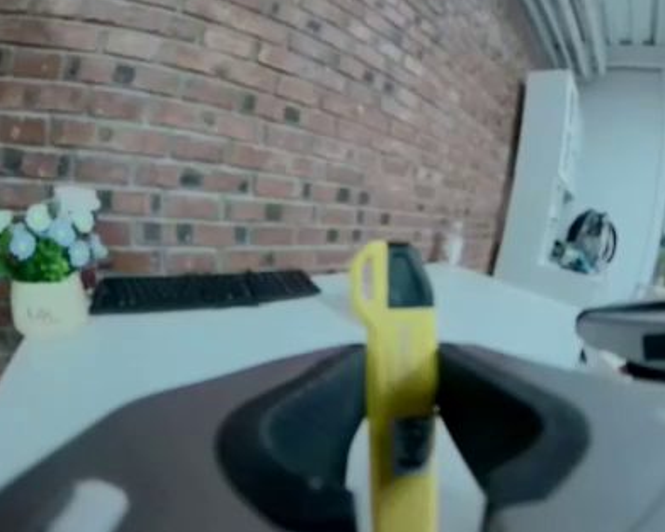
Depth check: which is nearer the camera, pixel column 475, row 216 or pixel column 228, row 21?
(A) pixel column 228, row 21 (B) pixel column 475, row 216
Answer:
A
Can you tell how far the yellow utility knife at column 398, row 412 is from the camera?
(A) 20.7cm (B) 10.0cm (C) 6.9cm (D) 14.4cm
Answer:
B
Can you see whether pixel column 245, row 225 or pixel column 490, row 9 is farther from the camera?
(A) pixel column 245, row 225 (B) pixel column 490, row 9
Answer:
B
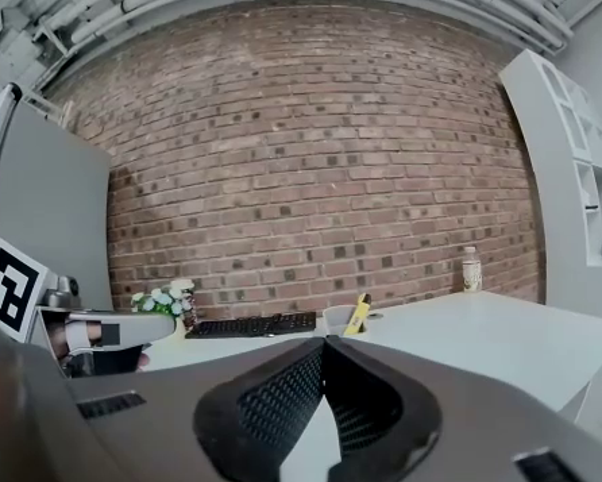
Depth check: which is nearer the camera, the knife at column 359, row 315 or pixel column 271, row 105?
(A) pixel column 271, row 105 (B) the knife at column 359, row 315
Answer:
B
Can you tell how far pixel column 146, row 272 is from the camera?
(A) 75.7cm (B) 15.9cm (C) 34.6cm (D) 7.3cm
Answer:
A
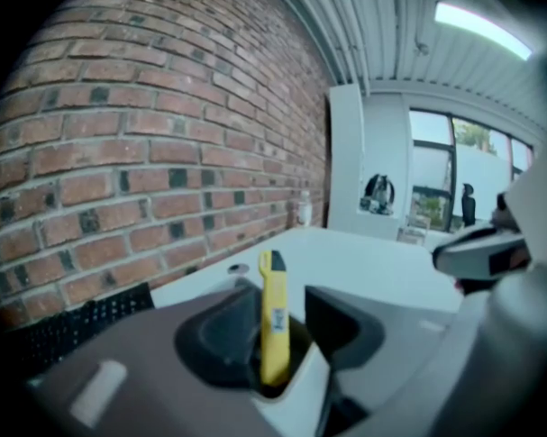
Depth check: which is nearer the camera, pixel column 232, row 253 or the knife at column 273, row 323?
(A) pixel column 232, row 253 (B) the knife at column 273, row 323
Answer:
B
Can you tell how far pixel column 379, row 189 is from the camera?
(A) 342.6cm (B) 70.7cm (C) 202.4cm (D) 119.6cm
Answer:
D
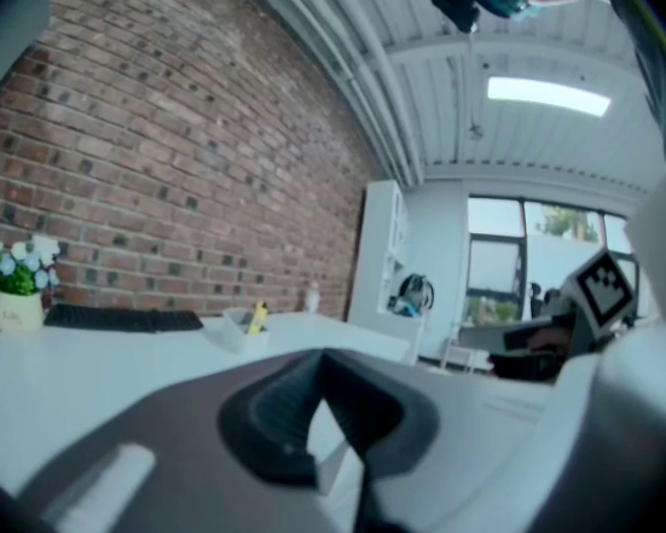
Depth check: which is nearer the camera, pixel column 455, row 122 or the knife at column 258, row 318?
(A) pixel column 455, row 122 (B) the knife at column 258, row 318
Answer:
B
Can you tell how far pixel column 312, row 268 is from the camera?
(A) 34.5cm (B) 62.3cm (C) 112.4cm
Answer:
C
